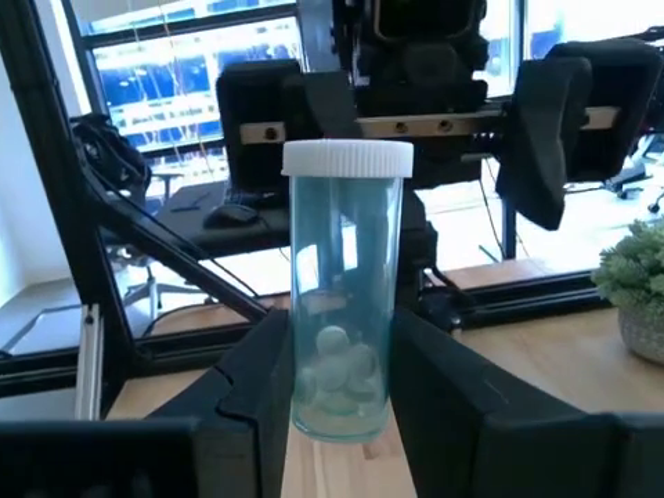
Question: I wonder if the spot at pixel (170, 360) is further away from the camera than the spot at pixel (14, 161).
Answer: No.

Question: How far from the camera would you say the spot at pixel (599, 216) is? Round it.
Answer: About 3.18 m.

Question: Can you tell how far the spot at pixel (547, 24) is from the camera? Round it.
Answer: About 3.22 m.

Question: Which sits in front relative to the camera, the spot at pixel (466, 441) or the spot at pixel (325, 121)?
Answer: The spot at pixel (466, 441).

Question: How far away does the spot at pixel (523, 388) sit from the point where this was shot? Round it.
Answer: About 0.07 m.

Question: How far does the spot at pixel (523, 388) sit from the spot at pixel (547, 24)? Round it.
Answer: About 3.82 m.

Question: The spot at pixel (14, 161) from the spot at pixel (466, 441), distance? Round it.
Answer: About 3.75 m.

Question: What is the true 3D distance from the spot at pixel (170, 360) to the spot at pixel (599, 216)? Round it.
Answer: About 3.34 m.

